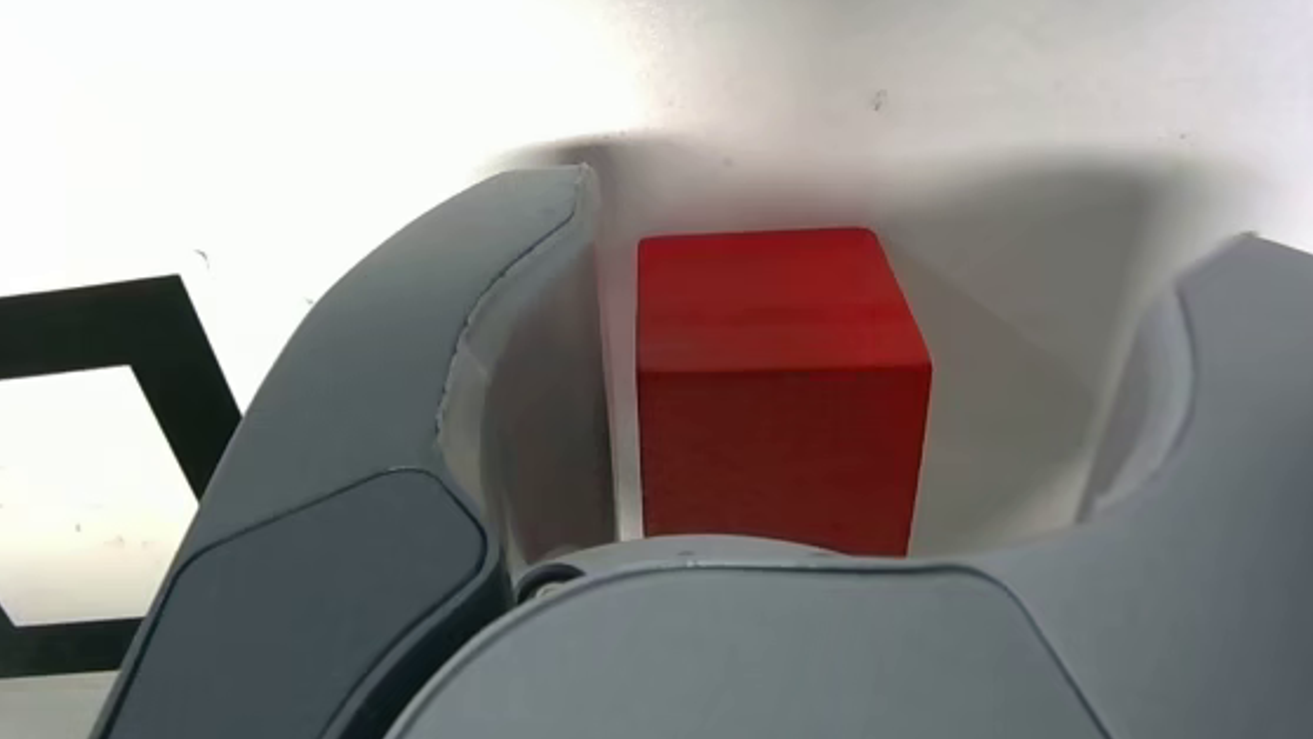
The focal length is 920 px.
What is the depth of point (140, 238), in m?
0.165
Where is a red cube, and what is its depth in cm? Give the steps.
Position in the image: (784, 365)
Edge pixels: (638, 391), (928, 391)
Apparent span = 928 − 638 = 290 px
Real span ≈ 3.8 cm
Distance = focal length × real span / apparent span = 920 × 3.8 / 290 = 12.1 cm
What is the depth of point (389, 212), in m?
0.160
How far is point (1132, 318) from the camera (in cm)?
16.2
